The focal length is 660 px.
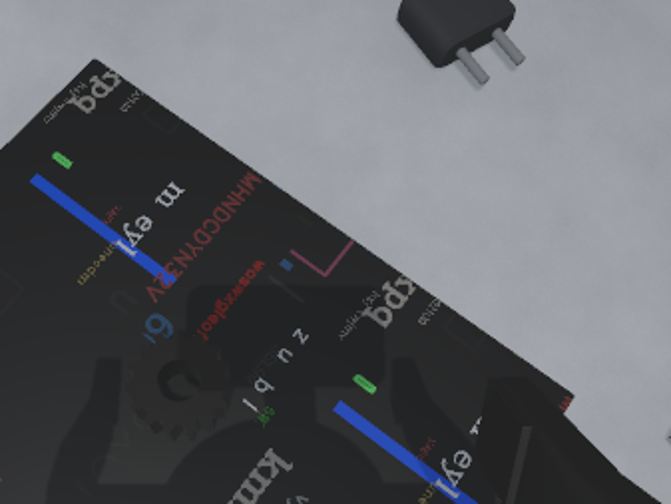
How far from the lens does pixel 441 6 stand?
29.4cm

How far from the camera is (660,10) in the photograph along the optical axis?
0.33 metres

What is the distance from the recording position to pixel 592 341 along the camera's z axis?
0.26 meters

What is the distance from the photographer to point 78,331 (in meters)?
0.21

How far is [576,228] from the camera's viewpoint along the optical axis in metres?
0.28

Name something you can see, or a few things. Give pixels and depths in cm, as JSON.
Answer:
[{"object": "plug", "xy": [458, 18], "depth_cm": 29.2}, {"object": "book", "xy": [305, 451], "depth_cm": 20.9}]

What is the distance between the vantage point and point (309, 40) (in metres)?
0.30

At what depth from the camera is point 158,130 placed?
0.815 feet
